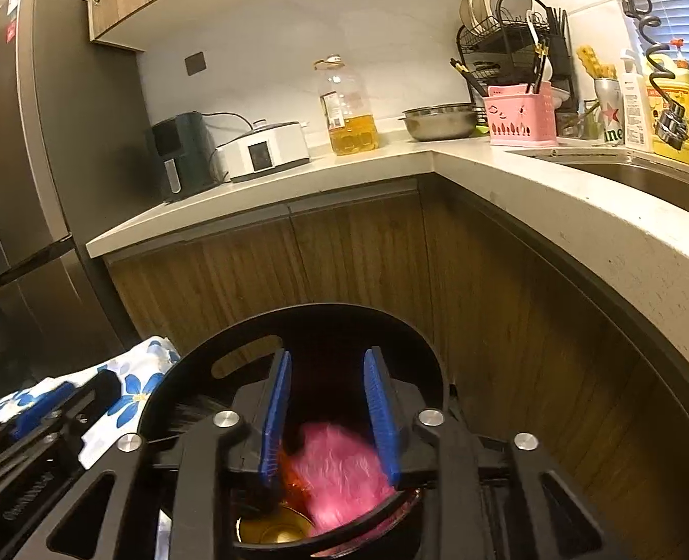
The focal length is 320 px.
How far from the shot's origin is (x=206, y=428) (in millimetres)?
70

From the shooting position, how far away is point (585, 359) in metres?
0.230

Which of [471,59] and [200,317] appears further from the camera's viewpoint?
[471,59]

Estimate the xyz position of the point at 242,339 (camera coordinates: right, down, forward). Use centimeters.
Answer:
(-10.0, 5.9, 29.8)

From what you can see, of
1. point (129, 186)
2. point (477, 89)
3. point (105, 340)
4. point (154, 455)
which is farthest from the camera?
point (129, 186)

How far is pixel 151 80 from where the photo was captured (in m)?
1.002

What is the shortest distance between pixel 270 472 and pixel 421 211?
0.700 meters

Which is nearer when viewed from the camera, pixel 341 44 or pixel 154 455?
pixel 154 455

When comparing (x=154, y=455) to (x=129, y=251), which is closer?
(x=154, y=455)

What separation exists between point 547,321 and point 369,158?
0.501 meters

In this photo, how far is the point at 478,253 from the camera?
0.544 meters

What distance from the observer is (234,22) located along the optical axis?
91.9 centimetres

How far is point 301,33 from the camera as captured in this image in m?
0.957

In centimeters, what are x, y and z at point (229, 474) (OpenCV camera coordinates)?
(-2.6, 4.6, 6.1)

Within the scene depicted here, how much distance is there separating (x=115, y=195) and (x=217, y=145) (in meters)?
0.458

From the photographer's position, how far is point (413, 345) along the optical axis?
0.780 feet

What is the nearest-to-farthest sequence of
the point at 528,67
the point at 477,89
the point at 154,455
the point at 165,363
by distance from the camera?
the point at 154,455
the point at 165,363
the point at 477,89
the point at 528,67

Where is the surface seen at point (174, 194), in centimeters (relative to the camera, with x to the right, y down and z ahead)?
(-57.6, -29.2, 94.6)

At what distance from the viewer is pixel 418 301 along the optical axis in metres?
0.808

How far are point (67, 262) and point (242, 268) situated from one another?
21.32 inches

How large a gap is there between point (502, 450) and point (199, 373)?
268mm

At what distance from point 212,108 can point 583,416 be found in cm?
141.2

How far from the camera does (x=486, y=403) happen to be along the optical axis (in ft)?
1.878
